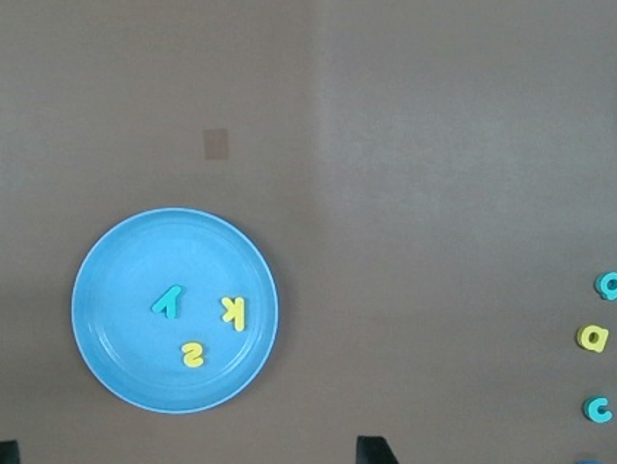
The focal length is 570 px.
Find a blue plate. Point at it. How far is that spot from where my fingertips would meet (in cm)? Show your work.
Where the fingertips would meet: pixel (191, 449), depth ≈ 16.4 cm
Blue plate: pixel (155, 338), depth ≈ 56.4 cm
Forward = object depth − fingertip depth = 56.4 − 16.4 = 40.0 cm
Right of the fingertips ≈ -6.0 cm
Down from the fingertips ≈ 4.1 cm
Straight-line distance = √(forward² + right² + down²) = √(40.0² + (-6.0)² + 4.1²) = 40.7 cm
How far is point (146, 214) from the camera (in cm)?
54.3
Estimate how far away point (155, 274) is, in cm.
56.1
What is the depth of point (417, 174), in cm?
55.7
